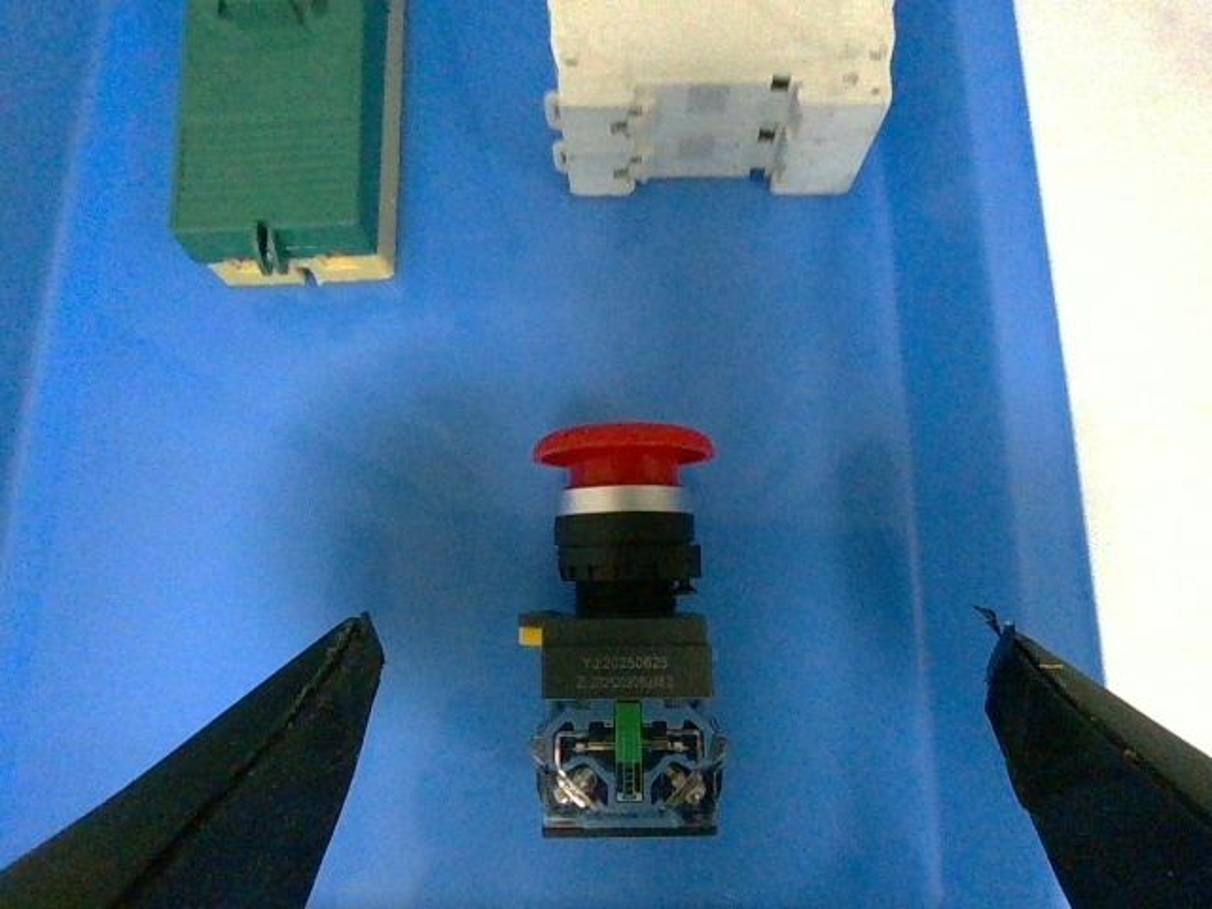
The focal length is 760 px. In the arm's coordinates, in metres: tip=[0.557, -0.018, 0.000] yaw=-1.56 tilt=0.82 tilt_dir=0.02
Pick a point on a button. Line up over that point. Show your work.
Button: at (622, 652)
Where the gripper would land: (651, 644)
Error right in the image ~ -0.006 m
Error up in the image ~ -0.002 m
Image right, in the arm's axes = (cos(yaw), sin(yaw)) = (cos(-1.56), sin(-1.56)) = (0.011, -1.000)
Image up, in the arm's axes = (-sin(yaw), cos(yaw)) = (1.000, 0.011)
Move = error right * image right + error up * image up = -0.006 * (0.011, -1.000) + (-0.002) * (1.000, 0.011) = (-0.002, 0.006) m
Goal = tip + move = (0.557, -0.018) + (-0.002, 0.006) = (0.555, -0.012) m
Distance to move = sqrt((-0.002)**2 + 0.006**2) = 0.006 m
Lined up before moving (within 0.02 m)? 0.006 < 0.02, so yes
